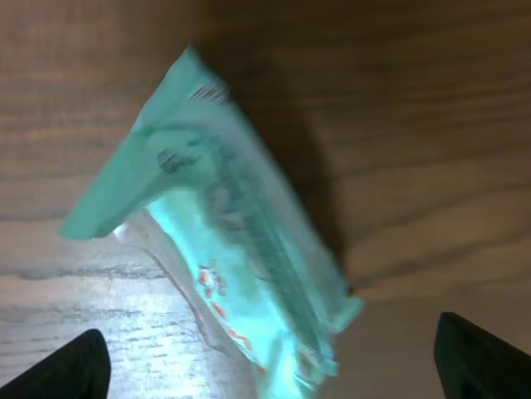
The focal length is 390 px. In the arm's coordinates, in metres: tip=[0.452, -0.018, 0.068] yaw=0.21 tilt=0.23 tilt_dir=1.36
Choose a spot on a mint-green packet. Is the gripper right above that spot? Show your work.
Mint-green packet: pixel (190, 169)
Where the gripper would land: (244, 256)
Offset right in the image ≈ -0.020 m
Offset up in the image ≈ 0.040 m
Image right, in the arm's axes = (cos(yaw), sin(yaw)) = (cos(0.21), sin(0.21)) = (0.978, 0.208)
Image up, in the arm's axes = (-sin(yaw), cos(yaw)) = (-0.208, 0.978)
Move = offset right × image right + offset up × image up = -0.020 × (0.978, 0.208) + 0.040 × (-0.208, 0.978) = (-0.028, 0.035) m
Goal = tip + move = (0.452, -0.018) + (-0.028, 0.035) = (0.424, 0.017) m
Length of the move = √((-0.028)² + 0.035²) = 0.045 m
Lined up (within 0.02 m)? 0.045 ≥ 0.02, so no
